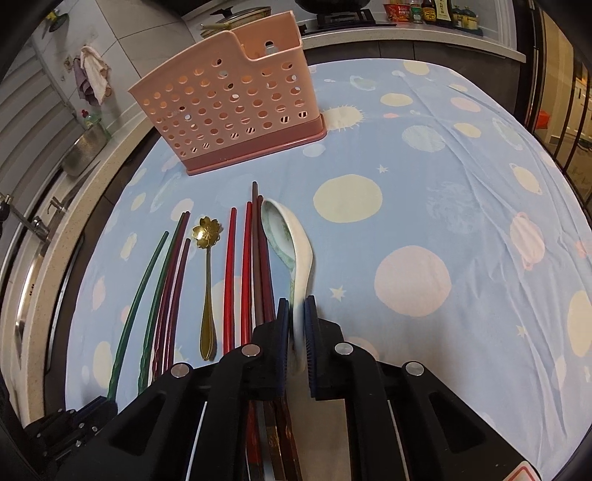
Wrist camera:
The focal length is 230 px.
So which is further, pixel (244, 258) or pixel (460, 375)?
Pixel (244, 258).
Which lies at a shorter distance from the camera: pixel (414, 226) or pixel (328, 332)?
Pixel (328, 332).
Range to pixel (197, 352)?
~5.5 inches.
Tell me if pixel (379, 356) is nearer to the camera than 3 inches. Yes or no?
No.
How far do you reckon pixel (460, 375) is from pixel (379, 356)?
~2.0 inches.
Depth of pixel (133, 108) from the viewer?
~24.2 inches.
